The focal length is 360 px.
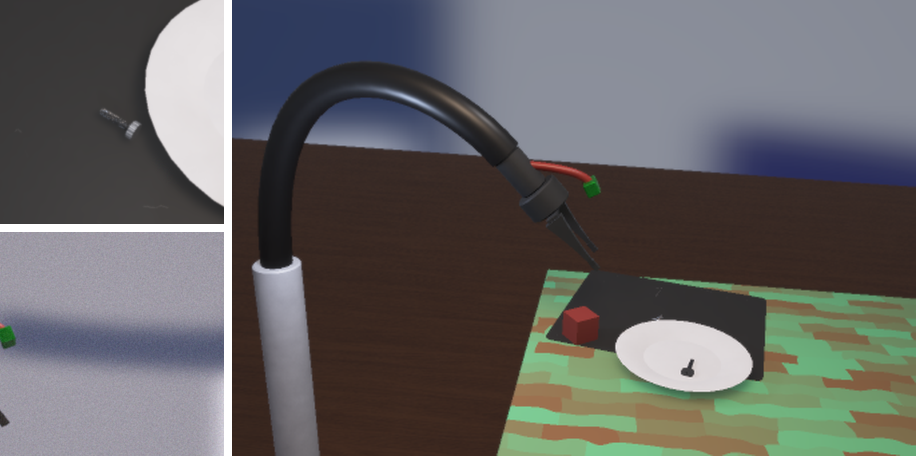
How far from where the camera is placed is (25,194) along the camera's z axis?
251mm

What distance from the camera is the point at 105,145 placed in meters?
0.27

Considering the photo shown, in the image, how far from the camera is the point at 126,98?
28.8 centimetres

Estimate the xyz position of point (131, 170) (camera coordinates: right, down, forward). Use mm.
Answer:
(14, 42, 257)

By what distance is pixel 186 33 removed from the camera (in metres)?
0.30

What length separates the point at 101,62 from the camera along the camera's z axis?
0.31 meters

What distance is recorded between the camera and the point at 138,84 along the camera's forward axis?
0.29m

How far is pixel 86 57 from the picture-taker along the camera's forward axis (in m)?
0.31

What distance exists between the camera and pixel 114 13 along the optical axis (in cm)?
33.6

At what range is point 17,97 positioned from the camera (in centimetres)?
29.1
